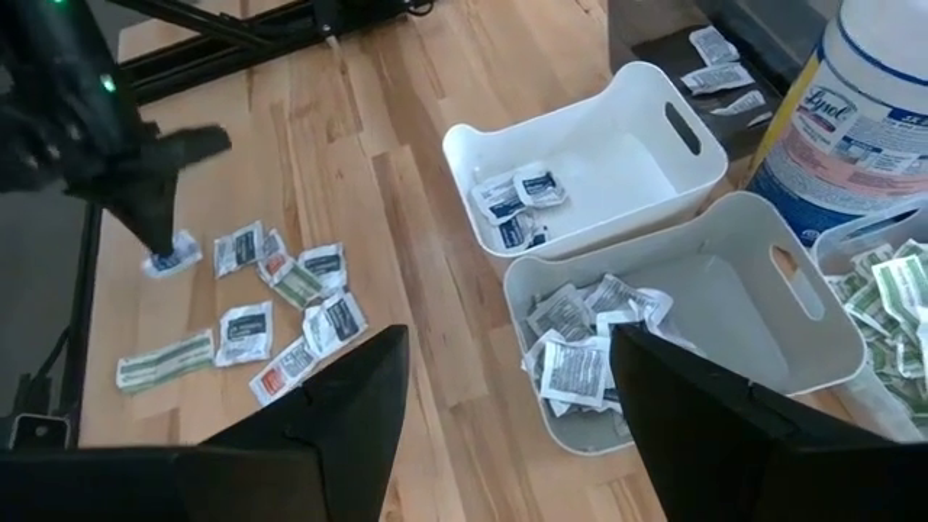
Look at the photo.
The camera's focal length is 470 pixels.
The lateral move that lines the hand up with the thin white packet near (247, 324) is 21.9 centimetres to the left.
Depth-wise, along the approach, the thin white packet near (247, 324) lies in front of the fingers by 28.8 centimetres.
